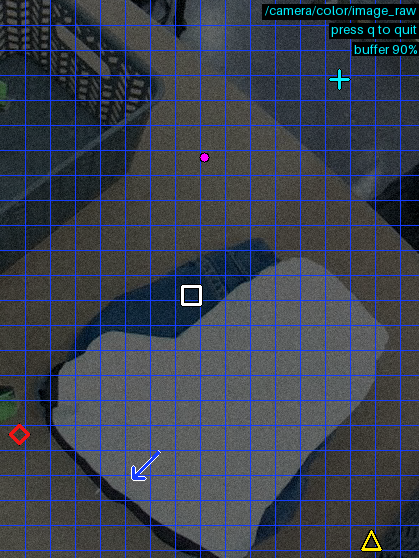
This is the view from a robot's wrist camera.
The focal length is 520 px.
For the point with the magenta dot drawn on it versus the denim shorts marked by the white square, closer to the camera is the denim shorts marked by the white square.
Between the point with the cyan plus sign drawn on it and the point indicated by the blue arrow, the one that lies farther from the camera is the point with the cyan plus sign drawn on it.
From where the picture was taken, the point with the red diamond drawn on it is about 414 millimeters away.
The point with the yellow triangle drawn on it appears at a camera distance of 461 millimeters.
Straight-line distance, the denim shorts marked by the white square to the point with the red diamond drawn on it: 198 millimeters.
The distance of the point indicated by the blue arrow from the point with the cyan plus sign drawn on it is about 1837 millimeters.
